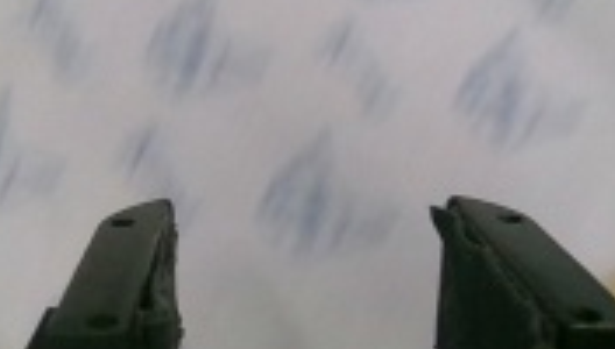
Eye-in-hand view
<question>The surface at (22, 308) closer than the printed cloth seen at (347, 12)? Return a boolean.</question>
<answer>true</answer>
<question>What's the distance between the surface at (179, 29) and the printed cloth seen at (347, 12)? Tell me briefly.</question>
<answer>Estimated: 49 millimeters.</answer>
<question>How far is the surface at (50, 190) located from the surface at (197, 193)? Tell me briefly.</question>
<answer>roughly 38 millimeters</answer>
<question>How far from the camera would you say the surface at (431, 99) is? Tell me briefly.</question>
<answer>Somewhere near 215 millimeters.</answer>
